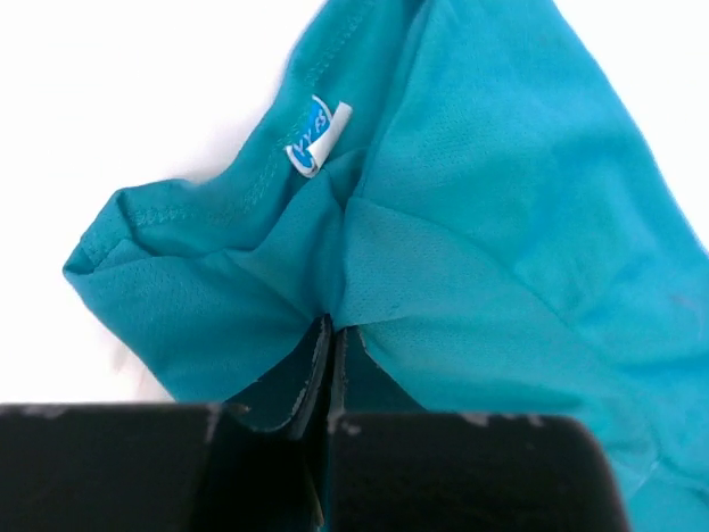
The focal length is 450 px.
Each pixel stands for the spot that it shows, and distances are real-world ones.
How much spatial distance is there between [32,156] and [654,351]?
0.800 ft

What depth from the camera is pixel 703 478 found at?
21.2cm

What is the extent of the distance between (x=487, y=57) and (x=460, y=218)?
0.056m

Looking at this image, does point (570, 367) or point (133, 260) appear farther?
point (570, 367)

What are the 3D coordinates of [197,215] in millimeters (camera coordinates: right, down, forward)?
(-48, -16, 138)

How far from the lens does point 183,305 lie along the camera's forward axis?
0.135m

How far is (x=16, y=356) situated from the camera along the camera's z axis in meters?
0.138

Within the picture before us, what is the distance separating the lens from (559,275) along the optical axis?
172mm

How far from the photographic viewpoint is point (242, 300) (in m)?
0.141

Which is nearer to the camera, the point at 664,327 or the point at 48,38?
the point at 48,38

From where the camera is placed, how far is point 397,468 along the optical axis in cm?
3.0

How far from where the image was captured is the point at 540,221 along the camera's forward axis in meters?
0.167

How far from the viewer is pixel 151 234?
0.135 metres

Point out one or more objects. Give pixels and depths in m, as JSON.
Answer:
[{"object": "teal fabric", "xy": [346, 285], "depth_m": 0.142}, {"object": "small blue-white tag", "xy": [312, 134], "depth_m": 0.144}]

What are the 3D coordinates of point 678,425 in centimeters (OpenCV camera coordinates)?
(14.9, 7.4, 20.2)

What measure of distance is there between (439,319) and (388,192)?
4.7 cm

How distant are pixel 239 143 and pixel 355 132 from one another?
3.9 centimetres

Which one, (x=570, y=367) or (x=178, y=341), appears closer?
(x=178, y=341)
